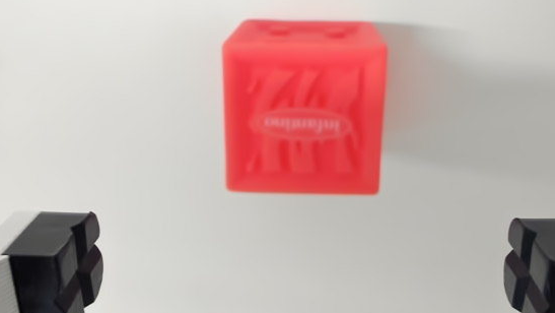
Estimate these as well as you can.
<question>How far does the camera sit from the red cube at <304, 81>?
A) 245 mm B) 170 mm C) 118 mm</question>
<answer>B</answer>
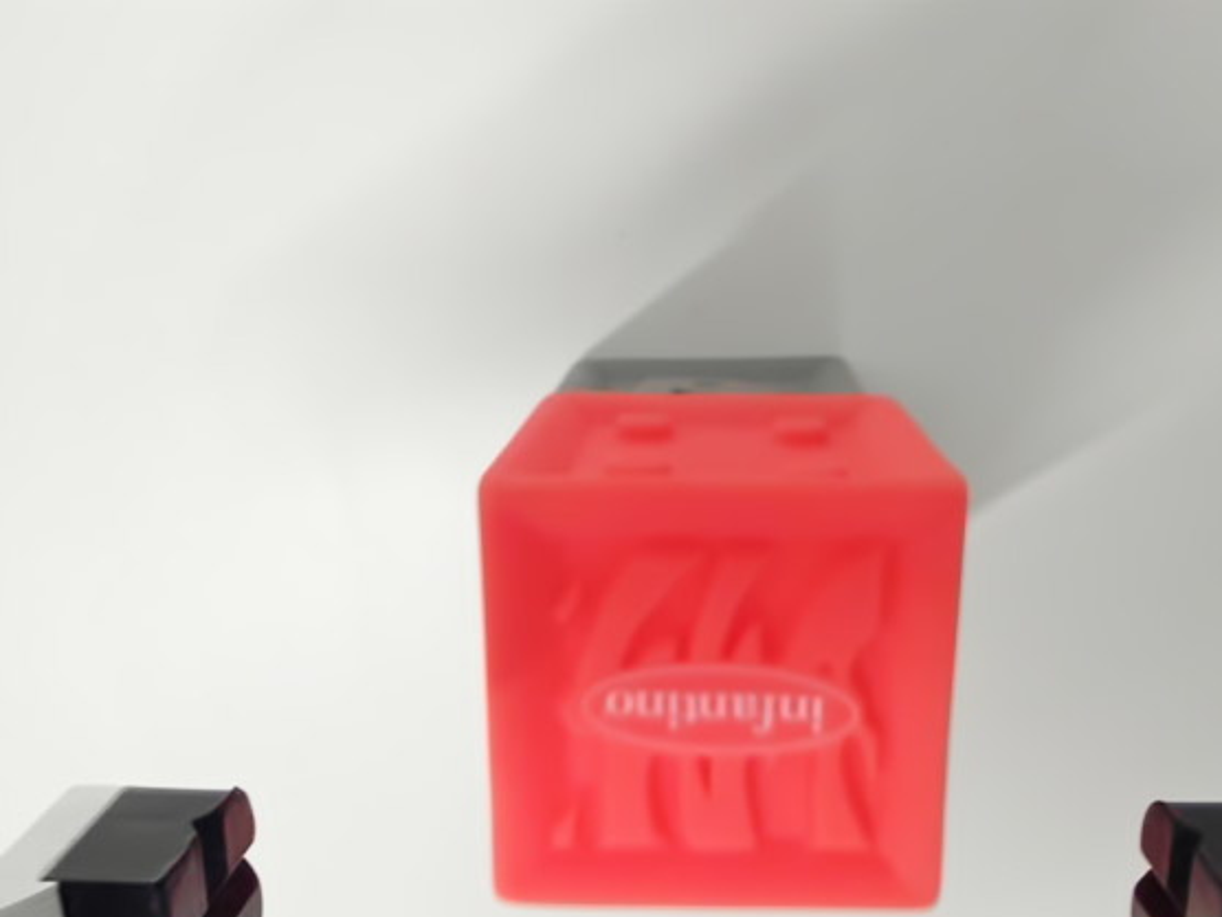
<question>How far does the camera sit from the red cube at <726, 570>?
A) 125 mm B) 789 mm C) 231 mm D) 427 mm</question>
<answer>A</answer>
